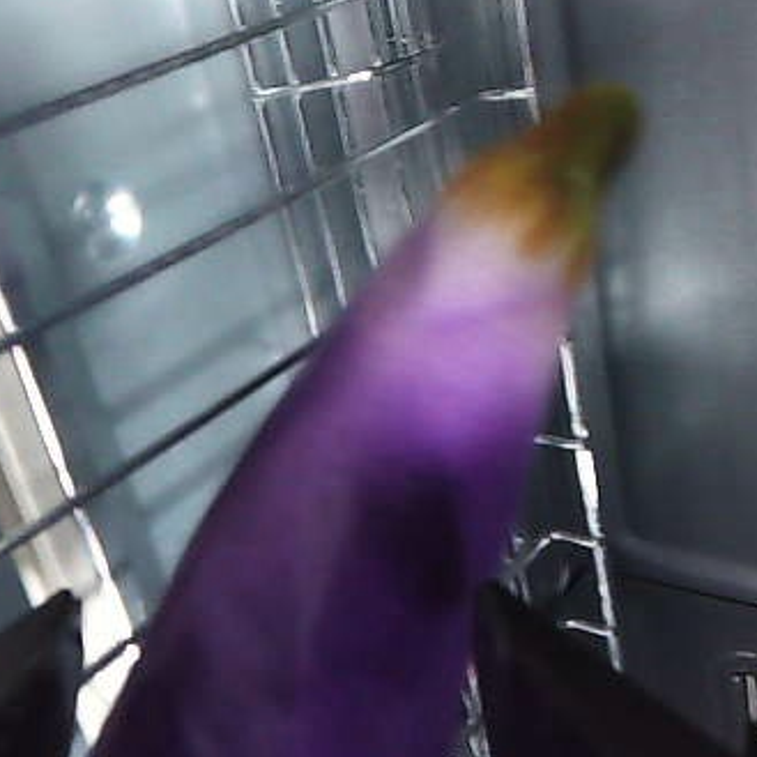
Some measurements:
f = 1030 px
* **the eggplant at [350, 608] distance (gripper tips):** 0.5 inches
